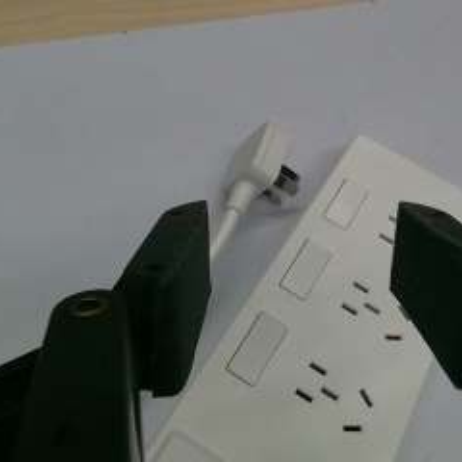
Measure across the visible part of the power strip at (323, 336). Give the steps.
Actual size: about 8.5 cm
Edge pixels: (254, 291), (418, 399)
Size in pixels = sqrt((418 - 254)^2 + (399 - 291)^2) = 196 px
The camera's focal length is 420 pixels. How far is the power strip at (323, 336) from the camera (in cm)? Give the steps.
Distance = focal length * actual size / size in pixels = 420 * 8.5 / 196 = 18.2 cm
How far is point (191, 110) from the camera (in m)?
0.262
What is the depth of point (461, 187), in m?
0.265
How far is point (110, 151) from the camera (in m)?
0.241
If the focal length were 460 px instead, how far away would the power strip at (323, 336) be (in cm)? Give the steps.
Distance = focal length * actual size / size in pixels = 460 * 8.5 / 196 = 19.9 cm
